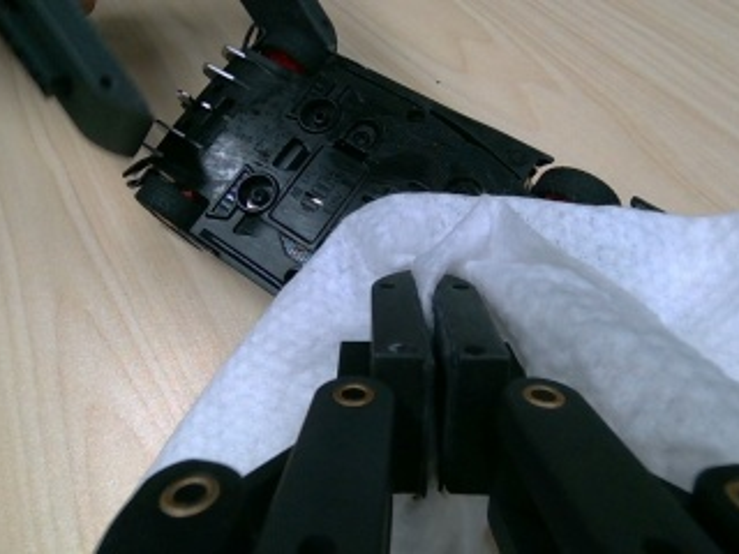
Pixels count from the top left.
Depth reading at pixel <95, 158>?
Answer: 18.6 centimetres
Estimate depth: pixel <77, 40>.
Answer: 11.4 centimetres
I want to know how far pixel <601, 107> is from the camera.
Answer: 18.5 centimetres
depth check: pixel <555, 368> vs pixel <139, 414>, which is farther
Answer: Pixel <139, 414>
how far is pixel <95, 158> from pixel <601, 107> in real life
Answer: 18.9 centimetres
